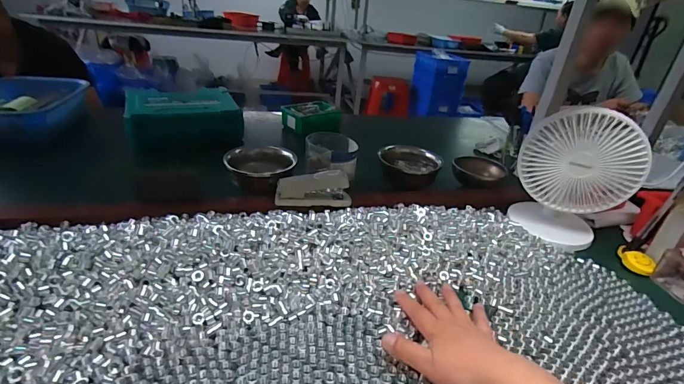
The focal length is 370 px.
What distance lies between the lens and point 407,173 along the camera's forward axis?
2.308ft

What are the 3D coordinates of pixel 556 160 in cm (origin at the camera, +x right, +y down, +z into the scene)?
(33.0, -4.8, 56.3)

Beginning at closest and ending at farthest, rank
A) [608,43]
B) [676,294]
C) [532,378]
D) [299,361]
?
1. [532,378]
2. [299,361]
3. [676,294]
4. [608,43]

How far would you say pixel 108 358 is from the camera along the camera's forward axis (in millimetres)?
354

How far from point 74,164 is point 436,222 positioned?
1.011m

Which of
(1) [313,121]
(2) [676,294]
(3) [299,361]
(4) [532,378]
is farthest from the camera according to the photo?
(1) [313,121]

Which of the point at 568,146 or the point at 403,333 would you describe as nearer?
the point at 403,333

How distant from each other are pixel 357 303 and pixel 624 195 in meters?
0.432

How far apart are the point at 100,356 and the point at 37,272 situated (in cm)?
11.8

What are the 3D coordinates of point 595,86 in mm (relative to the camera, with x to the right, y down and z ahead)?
(998, -416, 1441)

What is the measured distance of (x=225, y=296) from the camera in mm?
420

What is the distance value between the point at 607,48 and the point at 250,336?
5.196 feet

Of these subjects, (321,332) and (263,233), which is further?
(263,233)

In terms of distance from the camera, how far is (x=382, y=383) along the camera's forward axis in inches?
14.06

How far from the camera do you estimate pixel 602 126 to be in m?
0.519

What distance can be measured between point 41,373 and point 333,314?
0.280 metres

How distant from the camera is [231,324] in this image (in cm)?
39.9

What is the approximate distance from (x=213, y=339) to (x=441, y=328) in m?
0.236

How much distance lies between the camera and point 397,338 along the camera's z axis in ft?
1.194

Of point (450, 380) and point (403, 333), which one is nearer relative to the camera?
point (450, 380)

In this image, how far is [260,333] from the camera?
39.5 cm

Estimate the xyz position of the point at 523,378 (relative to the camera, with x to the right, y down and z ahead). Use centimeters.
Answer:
(14.1, 14.6, 28.5)

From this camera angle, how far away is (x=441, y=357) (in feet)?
1.078
